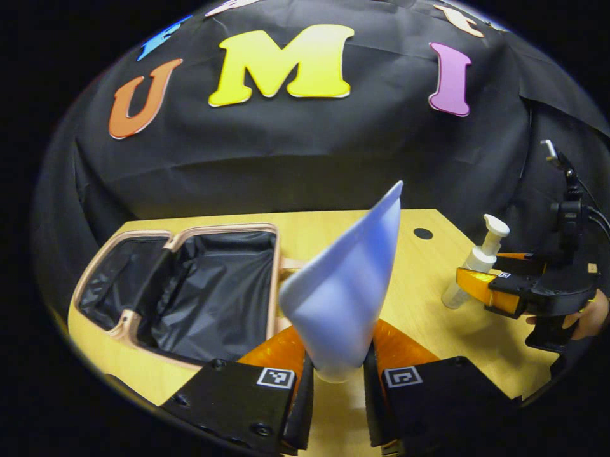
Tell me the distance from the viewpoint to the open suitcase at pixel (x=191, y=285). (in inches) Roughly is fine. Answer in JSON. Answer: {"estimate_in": 12}
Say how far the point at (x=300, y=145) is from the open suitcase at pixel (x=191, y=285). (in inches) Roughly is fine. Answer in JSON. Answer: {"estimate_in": 16}
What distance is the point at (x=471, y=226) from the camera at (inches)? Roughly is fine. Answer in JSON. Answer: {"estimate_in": 21}
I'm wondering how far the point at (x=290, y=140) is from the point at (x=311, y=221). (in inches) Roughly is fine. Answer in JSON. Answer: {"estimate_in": 9}
